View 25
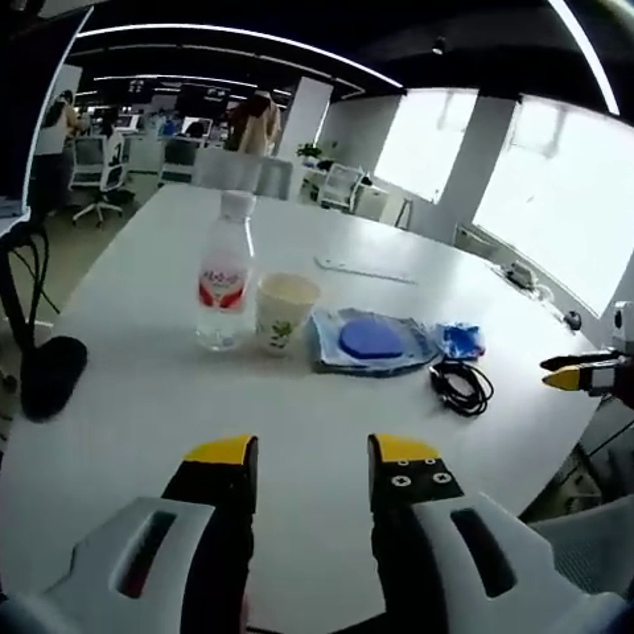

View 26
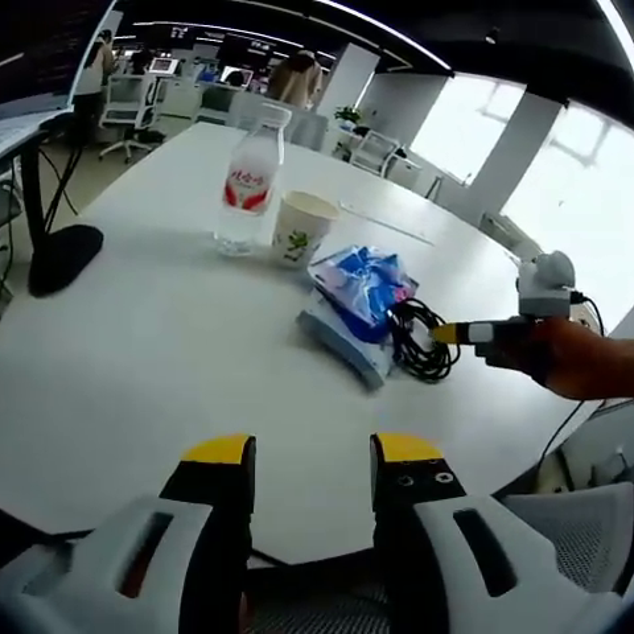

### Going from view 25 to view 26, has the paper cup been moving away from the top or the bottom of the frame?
the bottom

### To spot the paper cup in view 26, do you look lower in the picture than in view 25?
no

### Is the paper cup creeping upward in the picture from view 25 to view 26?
yes

